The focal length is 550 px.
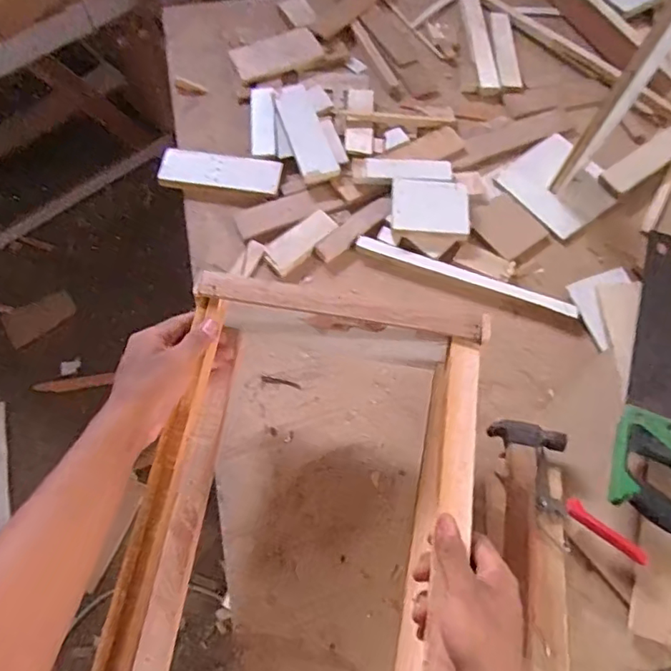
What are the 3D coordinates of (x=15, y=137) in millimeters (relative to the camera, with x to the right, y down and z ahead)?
(-876, -541, 1512)

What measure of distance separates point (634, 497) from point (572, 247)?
38.1 cm

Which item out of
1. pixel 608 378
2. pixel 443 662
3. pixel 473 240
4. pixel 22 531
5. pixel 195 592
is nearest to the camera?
pixel 22 531

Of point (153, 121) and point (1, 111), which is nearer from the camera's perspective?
point (1, 111)

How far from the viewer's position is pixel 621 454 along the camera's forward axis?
2.105 feet

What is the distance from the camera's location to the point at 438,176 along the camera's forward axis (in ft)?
2.799

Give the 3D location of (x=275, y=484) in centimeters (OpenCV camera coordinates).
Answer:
(-7.4, 18.3, 67.9)

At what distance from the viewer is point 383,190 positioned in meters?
0.858

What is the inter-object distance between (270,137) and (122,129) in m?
0.971

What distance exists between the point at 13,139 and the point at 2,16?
0.312m

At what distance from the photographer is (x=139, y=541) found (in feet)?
1.588

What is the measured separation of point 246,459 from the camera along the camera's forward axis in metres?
0.684

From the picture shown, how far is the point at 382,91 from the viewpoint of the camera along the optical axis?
0.964 meters

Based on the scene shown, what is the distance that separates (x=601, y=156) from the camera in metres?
0.910

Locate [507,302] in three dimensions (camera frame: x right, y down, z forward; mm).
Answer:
(249, -48, 799)

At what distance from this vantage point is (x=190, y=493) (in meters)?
0.572

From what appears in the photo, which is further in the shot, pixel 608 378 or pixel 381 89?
pixel 381 89

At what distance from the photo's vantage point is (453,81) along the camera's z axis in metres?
0.979

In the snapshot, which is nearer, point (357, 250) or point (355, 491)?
point (355, 491)

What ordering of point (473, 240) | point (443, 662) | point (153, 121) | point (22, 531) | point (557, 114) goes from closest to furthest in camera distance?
point (22, 531), point (443, 662), point (473, 240), point (557, 114), point (153, 121)

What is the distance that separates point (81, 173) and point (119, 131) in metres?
0.171

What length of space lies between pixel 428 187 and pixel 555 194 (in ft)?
0.670

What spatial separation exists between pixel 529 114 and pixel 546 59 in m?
0.154
